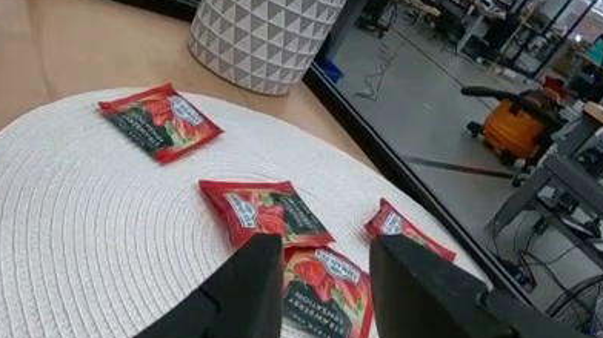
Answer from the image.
- The red sachet at 160,120: still ahead of the fingertips after they advance 0.6 m in the direction they face?
- No
- Give me the side offset to the red sachet at 160,120, measured from the fingertips. Give it in meters. No need to be exact. Tell me briefly.
- 0.10 m left, more or less.
